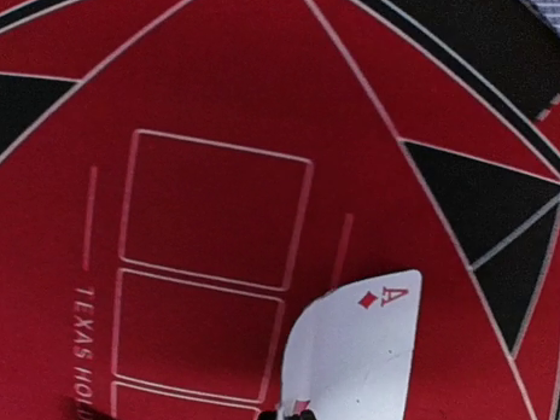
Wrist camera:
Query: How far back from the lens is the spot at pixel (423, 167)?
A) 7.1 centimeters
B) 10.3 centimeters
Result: B) 10.3 centimeters
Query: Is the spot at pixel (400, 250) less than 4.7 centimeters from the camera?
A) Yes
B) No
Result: B) No
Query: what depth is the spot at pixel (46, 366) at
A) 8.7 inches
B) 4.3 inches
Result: B) 4.3 inches
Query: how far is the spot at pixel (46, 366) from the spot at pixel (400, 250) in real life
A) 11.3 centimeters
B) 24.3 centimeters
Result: A) 11.3 centimeters
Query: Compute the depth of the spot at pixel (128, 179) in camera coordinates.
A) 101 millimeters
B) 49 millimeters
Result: A) 101 millimeters
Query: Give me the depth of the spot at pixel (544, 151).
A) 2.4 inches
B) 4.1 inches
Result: B) 4.1 inches
